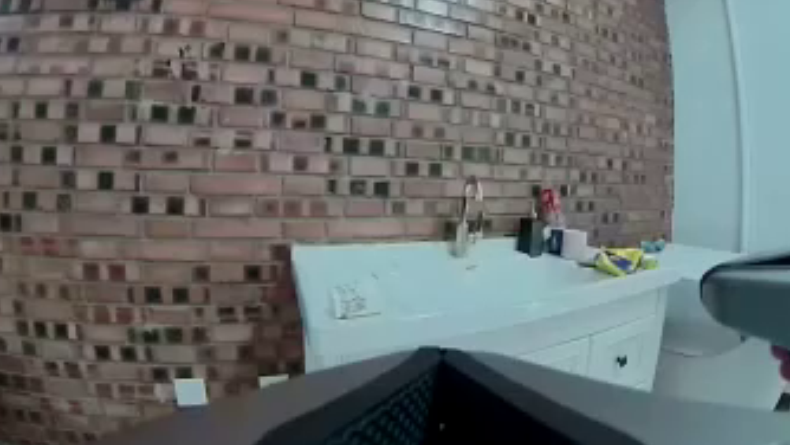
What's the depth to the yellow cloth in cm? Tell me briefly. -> Roughly 93.8cm.
